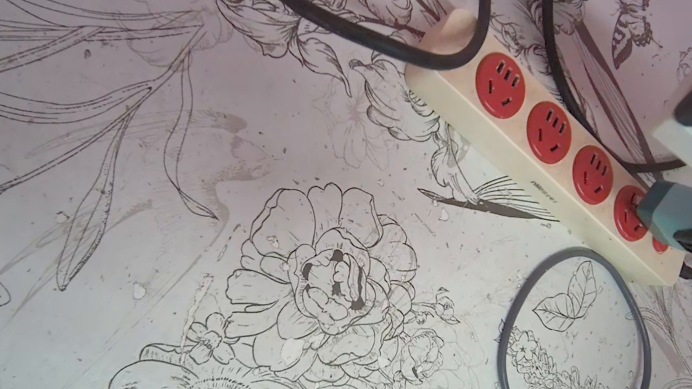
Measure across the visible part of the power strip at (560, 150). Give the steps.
Actual size ≈ 5.2 cm
Edge pixels: (528, 188), (582, 126)
Size in the image = √((582 - 528)² + (188 - 126)²) = 82 px
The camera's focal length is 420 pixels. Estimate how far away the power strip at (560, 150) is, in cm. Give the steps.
Depth = focal length × actual size / size in the image = 420 × 5.2 / 82 = 26.6 cm
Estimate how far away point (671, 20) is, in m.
0.37
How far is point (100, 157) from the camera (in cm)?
19.1
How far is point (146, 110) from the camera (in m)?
0.20
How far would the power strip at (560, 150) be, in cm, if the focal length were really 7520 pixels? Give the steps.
Depth = focal length × actual size / size in the image = 7520 × 5.2 / 82 = 476.9 cm
